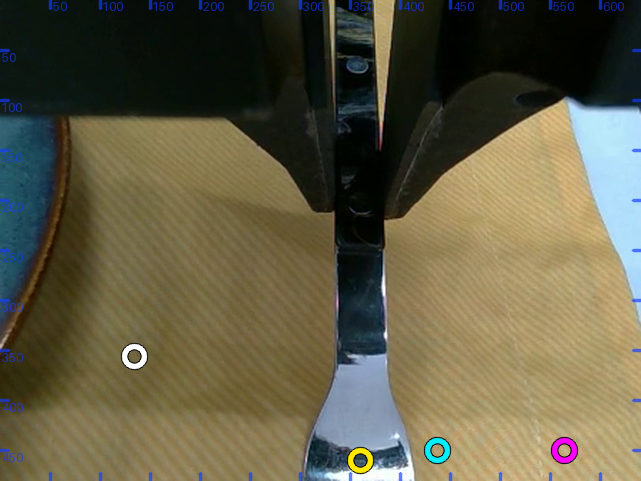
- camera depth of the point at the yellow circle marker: 0.115 m.
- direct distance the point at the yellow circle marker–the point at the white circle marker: 0.057 m.
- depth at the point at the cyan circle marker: 0.128 m.
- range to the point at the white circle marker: 0.129 m.
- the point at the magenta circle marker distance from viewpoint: 0.133 m.
